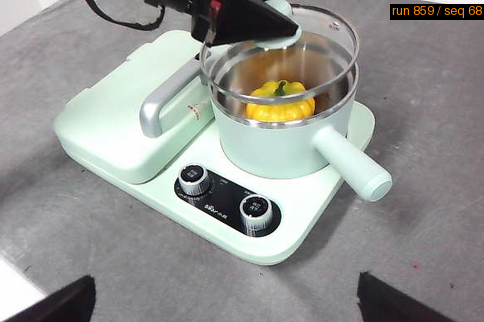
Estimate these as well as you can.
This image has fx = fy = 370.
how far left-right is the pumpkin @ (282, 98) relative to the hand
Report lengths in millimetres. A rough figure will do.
53 mm to the right.
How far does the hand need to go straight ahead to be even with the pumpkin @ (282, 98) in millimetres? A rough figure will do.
263 mm.
